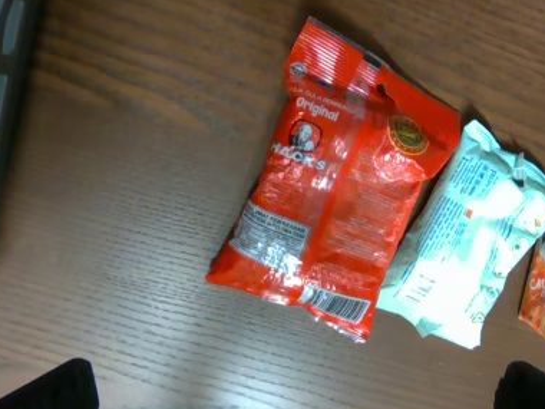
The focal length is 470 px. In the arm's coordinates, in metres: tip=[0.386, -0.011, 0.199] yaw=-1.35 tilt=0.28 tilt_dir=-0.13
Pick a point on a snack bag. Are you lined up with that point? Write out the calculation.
Snack bag: at (367, 134)
Spot straight below the gripper: (260, 221)
Error right in the picture ≈ 0.058 m
Error up in the picture ≈ 0.049 m
Picture right, in the arm's axes = (cos(yaw), sin(yaw)) = (cos(-1.35), sin(-1.35)) = (0.219, -0.976)
Picture up, in the arm's axes = (-sin(yaw), cos(yaw)) = (0.976, 0.219)
Move = error right × picture right + error up × picture up = 0.058 × (0.219, -0.976) + 0.049 × (0.976, 0.219) = (0.061, -0.046) m
Target = tip + move = (0.386, -0.011) + (0.061, -0.046) = (0.447, -0.057) m
Length of the move = √(0.061² + (-0.046)²) = 0.076 m
Lined up (within 0.02 m)? 0.076 ≥ 0.02, so no
